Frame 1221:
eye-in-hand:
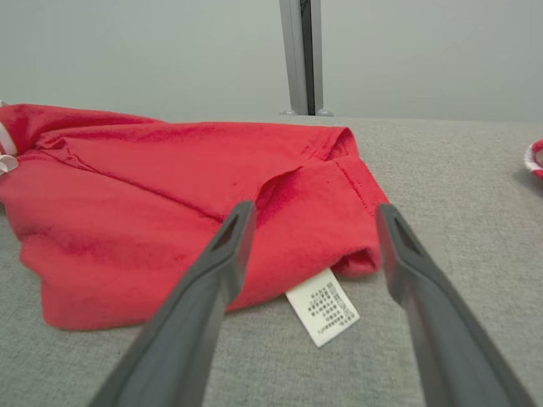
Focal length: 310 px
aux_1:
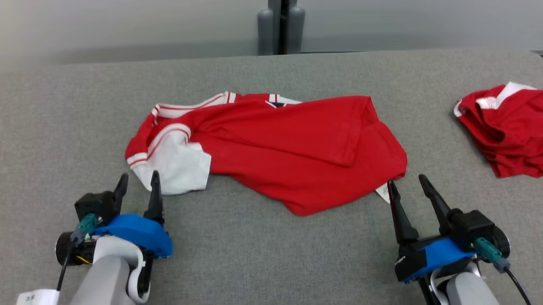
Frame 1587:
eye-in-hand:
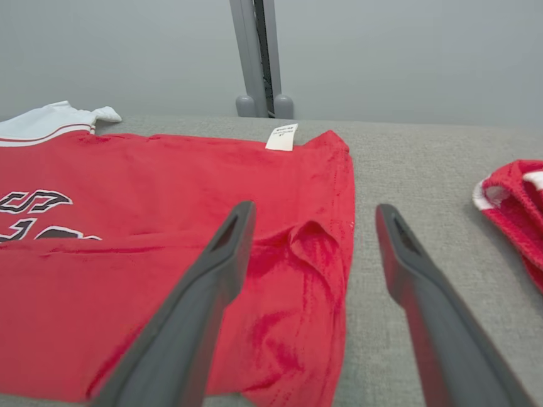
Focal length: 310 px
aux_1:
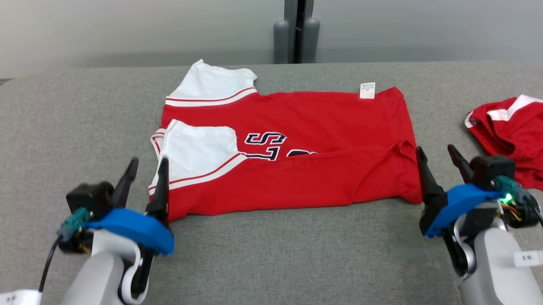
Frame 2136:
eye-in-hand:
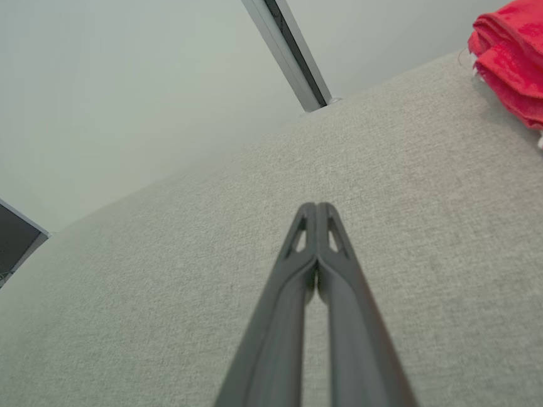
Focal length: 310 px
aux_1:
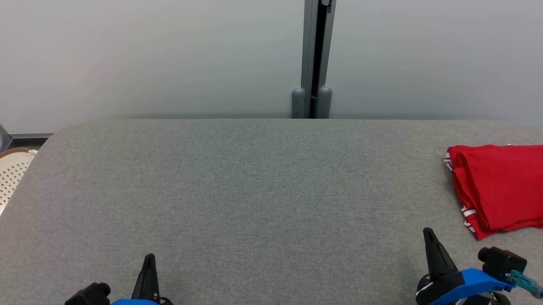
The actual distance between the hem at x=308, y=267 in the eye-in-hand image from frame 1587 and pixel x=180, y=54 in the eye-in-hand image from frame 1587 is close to 54.8 centimetres.
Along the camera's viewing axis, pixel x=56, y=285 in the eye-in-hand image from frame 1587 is 19.4 centimetres out.
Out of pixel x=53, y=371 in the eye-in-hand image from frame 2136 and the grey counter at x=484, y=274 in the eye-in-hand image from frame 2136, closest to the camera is the grey counter at x=484, y=274 in the eye-in-hand image from frame 2136.
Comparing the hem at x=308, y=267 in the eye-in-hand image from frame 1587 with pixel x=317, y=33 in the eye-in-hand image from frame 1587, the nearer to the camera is the hem at x=308, y=267 in the eye-in-hand image from frame 1587.
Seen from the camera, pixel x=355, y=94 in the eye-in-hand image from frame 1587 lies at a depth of 58.0 centimetres.
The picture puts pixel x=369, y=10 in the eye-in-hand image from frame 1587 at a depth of 47.3 centimetres.
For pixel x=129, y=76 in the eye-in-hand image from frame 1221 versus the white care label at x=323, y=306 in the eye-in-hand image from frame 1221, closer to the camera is the white care label at x=323, y=306 in the eye-in-hand image from frame 1221.
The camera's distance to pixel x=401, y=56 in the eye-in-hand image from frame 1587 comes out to 51.1 centimetres.
